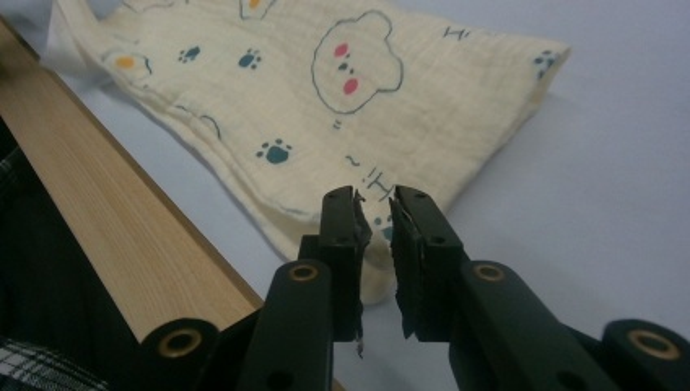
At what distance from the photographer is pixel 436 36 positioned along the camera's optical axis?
16.2 cm

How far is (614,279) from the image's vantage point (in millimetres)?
121

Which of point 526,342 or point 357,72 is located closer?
point 526,342

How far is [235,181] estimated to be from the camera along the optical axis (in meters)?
0.170

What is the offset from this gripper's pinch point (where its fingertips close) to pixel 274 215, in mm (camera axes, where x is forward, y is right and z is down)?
(36, -38, 2)

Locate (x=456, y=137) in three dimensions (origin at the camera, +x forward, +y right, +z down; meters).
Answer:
(0.141, 0.045, -0.023)

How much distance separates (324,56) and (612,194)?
0.466 ft

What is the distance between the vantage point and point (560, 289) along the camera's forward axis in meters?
0.123

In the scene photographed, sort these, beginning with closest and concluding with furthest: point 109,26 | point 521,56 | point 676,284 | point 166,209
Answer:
point 676,284 < point 521,56 < point 166,209 < point 109,26

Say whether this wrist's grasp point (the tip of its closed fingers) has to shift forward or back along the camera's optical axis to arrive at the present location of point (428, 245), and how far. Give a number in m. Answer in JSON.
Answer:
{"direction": "back", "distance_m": 0.041}

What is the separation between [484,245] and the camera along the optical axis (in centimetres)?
13.5

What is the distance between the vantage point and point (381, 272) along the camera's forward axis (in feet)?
0.354

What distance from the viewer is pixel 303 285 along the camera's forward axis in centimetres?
6.5

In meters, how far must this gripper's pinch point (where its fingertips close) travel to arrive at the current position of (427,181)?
0.032

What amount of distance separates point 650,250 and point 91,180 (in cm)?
26.5

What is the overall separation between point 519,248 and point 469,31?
0.097 metres

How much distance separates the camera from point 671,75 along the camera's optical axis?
160 millimetres

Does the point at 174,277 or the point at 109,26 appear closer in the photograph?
the point at 174,277

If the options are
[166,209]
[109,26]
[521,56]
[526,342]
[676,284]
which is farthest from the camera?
[109,26]

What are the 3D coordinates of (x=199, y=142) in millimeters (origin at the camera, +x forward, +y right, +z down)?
(187, -77, -28)

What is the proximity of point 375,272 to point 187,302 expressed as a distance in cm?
9.4

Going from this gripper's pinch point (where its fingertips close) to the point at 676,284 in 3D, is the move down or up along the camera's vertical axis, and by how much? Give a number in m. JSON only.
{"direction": "down", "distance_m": 0.023}

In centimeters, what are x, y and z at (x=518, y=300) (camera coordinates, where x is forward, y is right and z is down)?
(6.1, 3.0, 1.8)

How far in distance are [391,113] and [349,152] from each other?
0.083 feet

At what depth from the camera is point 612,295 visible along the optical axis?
0.119 m

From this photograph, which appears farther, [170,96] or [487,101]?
[170,96]

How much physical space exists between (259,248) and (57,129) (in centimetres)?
17.7
